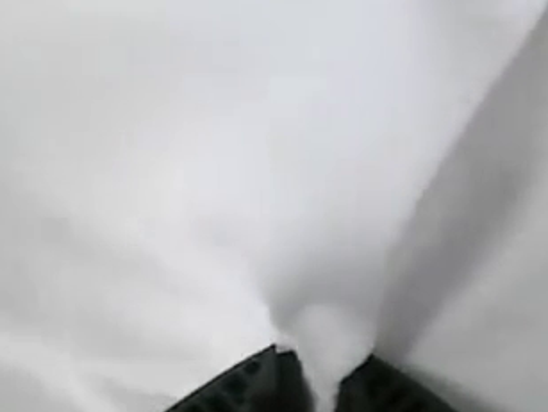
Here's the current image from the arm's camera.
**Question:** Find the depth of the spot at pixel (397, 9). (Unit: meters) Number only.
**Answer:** 0.122

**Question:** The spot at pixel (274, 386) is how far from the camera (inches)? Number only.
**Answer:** 4.9

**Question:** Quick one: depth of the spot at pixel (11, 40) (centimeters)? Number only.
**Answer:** 13.7

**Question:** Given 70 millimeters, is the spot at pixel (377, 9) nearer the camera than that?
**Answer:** No

